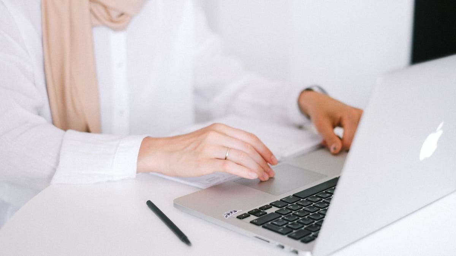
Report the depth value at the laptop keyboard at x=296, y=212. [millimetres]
Approximately 860 millimetres
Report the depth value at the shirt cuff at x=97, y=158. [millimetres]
Approximately 1002 millimetres
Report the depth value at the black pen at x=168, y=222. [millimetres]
Approximately 859 millimetres
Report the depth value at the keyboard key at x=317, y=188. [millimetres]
Approximately 939 millimetres
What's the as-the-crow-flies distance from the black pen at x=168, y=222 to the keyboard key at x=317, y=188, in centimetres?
Approximately 20.4 centimetres
